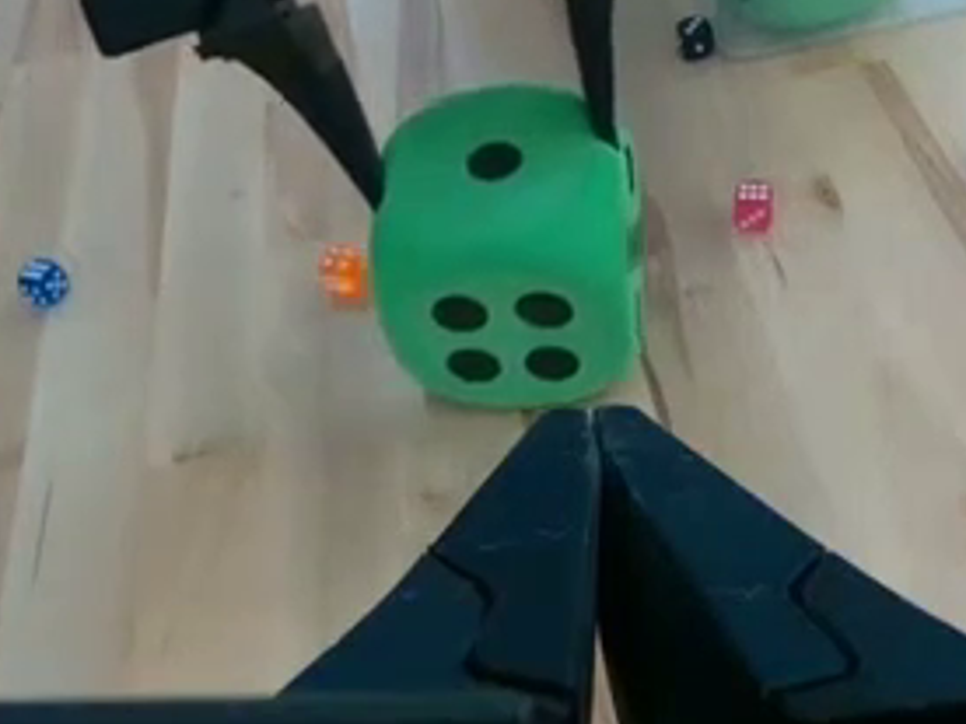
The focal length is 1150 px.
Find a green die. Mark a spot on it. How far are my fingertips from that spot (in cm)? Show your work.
Where the fingertips would meet: at (612, 468), depth ≈ 10.9 cm
Green die: at (505, 253), depth ≈ 33.0 cm
Ahead = object depth - fingertip depth = 33.0 - 10.9 = 22.1 cm
Right of the fingertips ≈ -0.9 cm
Down from the fingertips ≈ -2.4 cm
Total distance = sqrt(ahead^2 + right^2 + down^2) = sqrt(22.1^2 + (-0.9)^2 + (-2.4)^2) = 22.2 cm
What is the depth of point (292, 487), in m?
0.377
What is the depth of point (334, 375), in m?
0.406
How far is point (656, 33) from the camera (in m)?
0.508
